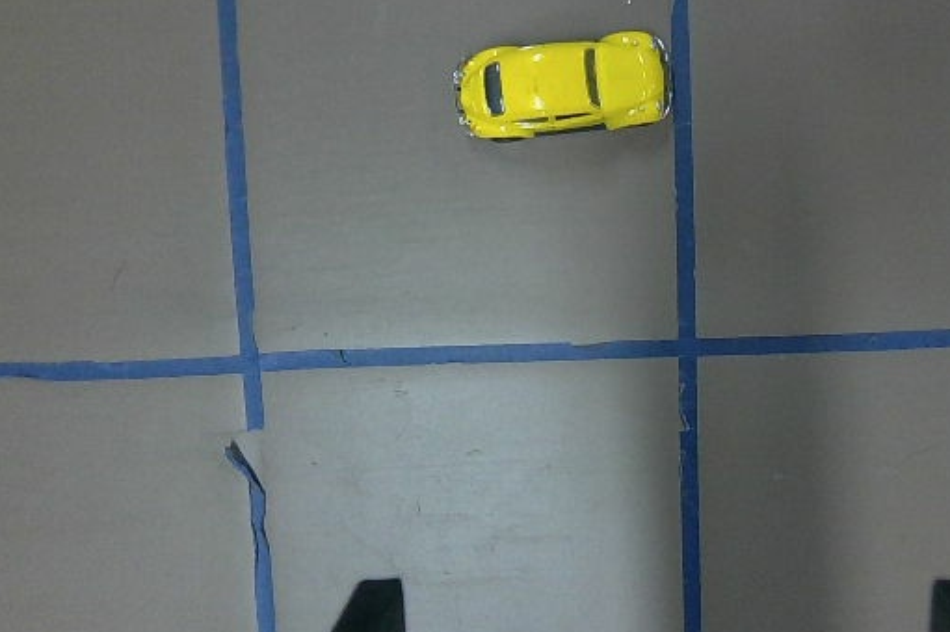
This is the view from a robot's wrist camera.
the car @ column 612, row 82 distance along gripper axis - 28.7 centimetres.
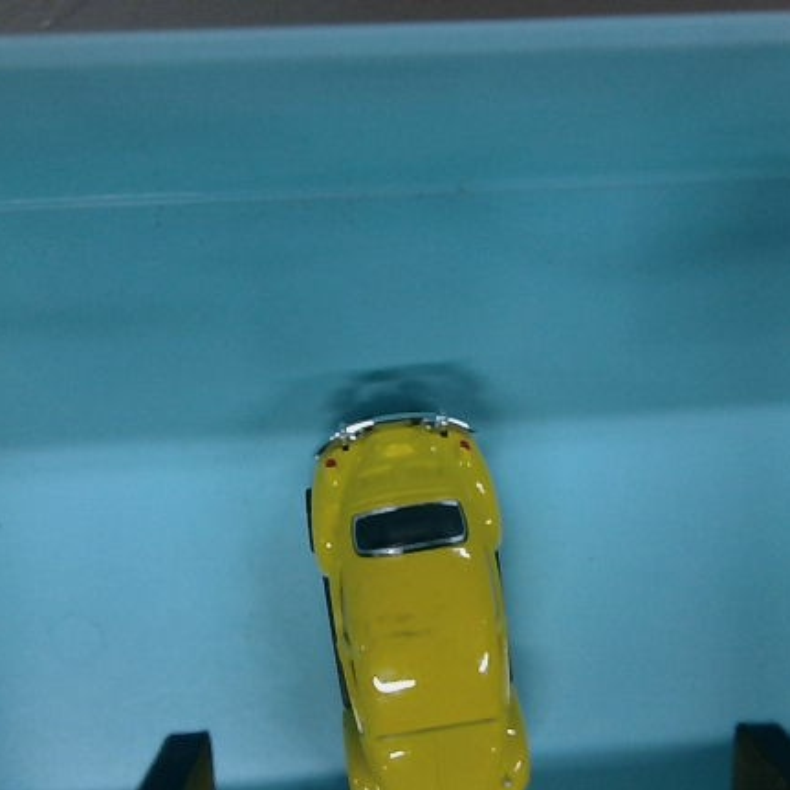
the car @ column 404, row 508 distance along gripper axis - 3.7 centimetres.
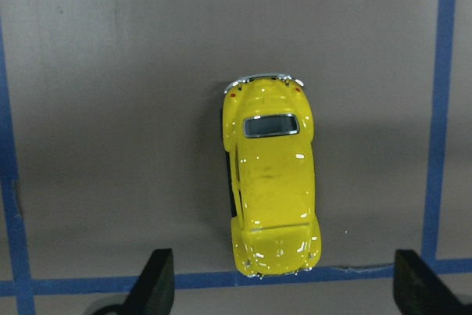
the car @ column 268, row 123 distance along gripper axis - 2.0 centimetres.
